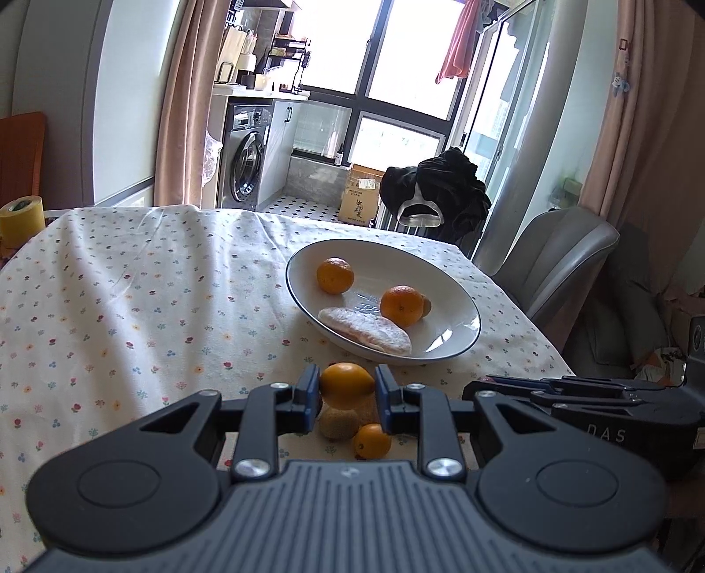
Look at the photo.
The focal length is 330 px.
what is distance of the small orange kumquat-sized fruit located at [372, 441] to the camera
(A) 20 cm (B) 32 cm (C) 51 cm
A

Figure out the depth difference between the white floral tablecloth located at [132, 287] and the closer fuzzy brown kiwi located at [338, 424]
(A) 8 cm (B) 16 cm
A

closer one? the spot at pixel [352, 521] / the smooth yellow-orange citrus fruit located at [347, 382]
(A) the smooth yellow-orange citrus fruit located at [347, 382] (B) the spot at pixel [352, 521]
B

